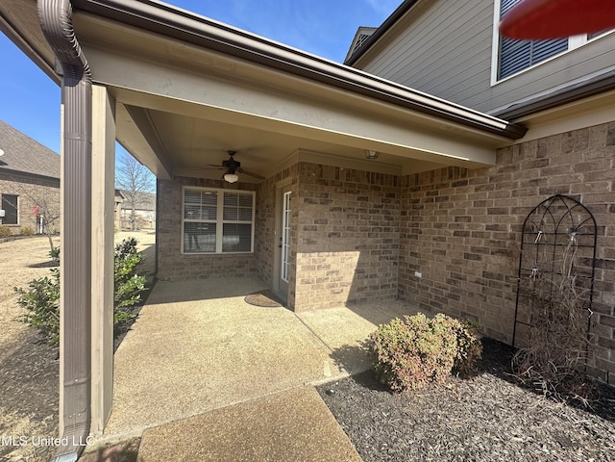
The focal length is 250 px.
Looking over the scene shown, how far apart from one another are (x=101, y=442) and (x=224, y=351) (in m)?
1.33

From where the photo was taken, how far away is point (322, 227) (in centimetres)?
450

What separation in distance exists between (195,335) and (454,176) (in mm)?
4675

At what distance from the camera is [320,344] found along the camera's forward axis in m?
3.30

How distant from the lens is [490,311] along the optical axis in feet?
11.8

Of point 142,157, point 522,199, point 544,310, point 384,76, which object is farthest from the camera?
point 384,76

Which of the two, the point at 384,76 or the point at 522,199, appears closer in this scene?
the point at 522,199

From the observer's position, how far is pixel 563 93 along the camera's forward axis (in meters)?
2.65

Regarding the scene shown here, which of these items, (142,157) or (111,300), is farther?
(142,157)

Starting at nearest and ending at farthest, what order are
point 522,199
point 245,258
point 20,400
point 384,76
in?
point 20,400 < point 522,199 < point 384,76 < point 245,258

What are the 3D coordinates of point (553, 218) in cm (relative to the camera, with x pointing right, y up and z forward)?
(294, 15, 296)

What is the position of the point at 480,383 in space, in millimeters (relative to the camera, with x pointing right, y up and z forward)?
(1762, -1547, 2525)

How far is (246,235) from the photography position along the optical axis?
23.8ft

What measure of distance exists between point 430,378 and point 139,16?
374cm

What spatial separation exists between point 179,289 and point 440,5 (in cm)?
779

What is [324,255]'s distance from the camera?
179 inches

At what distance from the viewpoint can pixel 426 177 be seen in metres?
4.67

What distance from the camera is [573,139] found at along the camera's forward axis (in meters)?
2.84

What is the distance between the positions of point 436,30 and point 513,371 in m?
5.68

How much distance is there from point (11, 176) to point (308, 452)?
845 inches

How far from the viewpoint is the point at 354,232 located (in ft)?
15.7

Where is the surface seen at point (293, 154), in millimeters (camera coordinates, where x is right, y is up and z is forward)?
(-251, 1378, 4484)

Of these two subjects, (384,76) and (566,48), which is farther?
(384,76)
